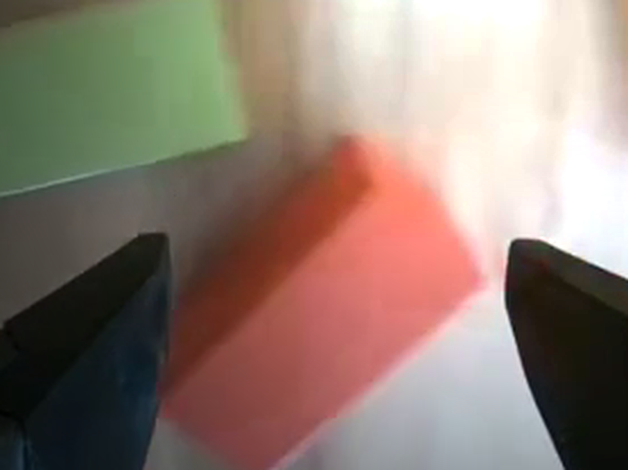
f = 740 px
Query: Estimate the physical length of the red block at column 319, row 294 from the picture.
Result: About 65 millimeters.
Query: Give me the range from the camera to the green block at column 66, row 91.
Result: I'd say 131 millimeters.
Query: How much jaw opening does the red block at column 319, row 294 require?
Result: It's about 43 millimeters across.
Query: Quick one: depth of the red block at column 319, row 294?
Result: Around 128 millimeters.
